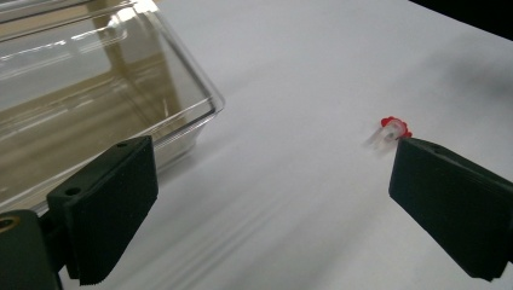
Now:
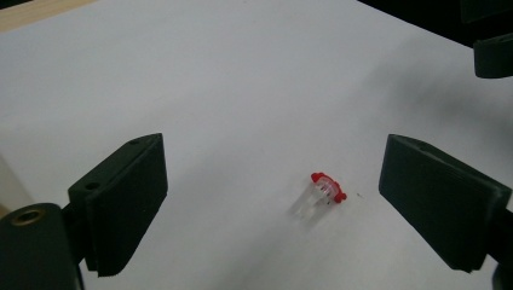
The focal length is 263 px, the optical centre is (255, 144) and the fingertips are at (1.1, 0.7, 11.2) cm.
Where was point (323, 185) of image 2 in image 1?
[393, 124]
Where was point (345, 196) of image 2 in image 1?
[411, 134]
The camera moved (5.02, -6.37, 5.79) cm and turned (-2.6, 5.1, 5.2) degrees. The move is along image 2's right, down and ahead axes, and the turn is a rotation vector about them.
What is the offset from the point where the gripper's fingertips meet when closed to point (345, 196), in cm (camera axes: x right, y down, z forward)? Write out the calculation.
In image 1: (411, 134)
Lens distortion: small
Without the rotation = (411, 134) rotated by (2.6, -5.1, -5.2) degrees = (379, 110)
Parallax in y = 110 - 196 = -86 px
Pixels from centre = 110 - 144 = -34 px
Depth = (focal length * move down - pixels from centre * move ahead) / parallax = (263 * (-6.37) - (-34) * 5.79) / (-86) = (-1675.31 - (-196.86)) / (-86) = -1478.45 / (-86) = 17.2 cm
Right of the camera = (x - centre x) * depth / focal length = (345 - 255) * 17.2 / 263 = 5.9 cm
Down from the camera = (y - centre y) * depth / focal length = (196 - 144) * 17.2 / 263 = 3.4 cm
Offset = (right, down, depth) - fingertips = (5.9, 3.4, 17.2) - (1.1, 0.7, 11.2) = (4.8, 2.7, 6.0) cm
Between the fingers? no
